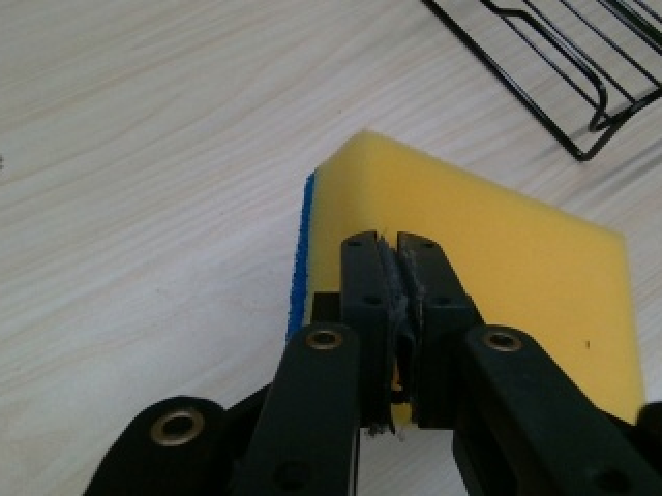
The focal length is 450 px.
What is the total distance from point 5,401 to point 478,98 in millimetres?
272

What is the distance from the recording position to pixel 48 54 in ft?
0.875

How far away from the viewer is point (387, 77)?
258 millimetres

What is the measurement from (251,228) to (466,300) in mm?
153

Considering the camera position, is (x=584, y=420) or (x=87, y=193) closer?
(x=584, y=420)

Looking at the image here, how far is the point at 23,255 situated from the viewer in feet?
0.703

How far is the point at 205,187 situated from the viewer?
0.751 feet

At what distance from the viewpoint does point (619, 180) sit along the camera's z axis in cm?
22.8

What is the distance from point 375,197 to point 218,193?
4.53 inches

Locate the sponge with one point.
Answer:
(491, 232)

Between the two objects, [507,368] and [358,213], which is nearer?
[507,368]

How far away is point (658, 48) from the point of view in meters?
0.264

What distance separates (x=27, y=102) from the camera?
0.826 ft

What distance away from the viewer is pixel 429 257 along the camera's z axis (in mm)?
98

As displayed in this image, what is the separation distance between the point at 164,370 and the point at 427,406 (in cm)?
14.4

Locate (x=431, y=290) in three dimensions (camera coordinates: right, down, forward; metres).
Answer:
(0.019, 0.008, 0.084)

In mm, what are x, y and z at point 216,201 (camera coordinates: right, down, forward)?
(-57, -23, 225)

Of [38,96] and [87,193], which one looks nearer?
[87,193]
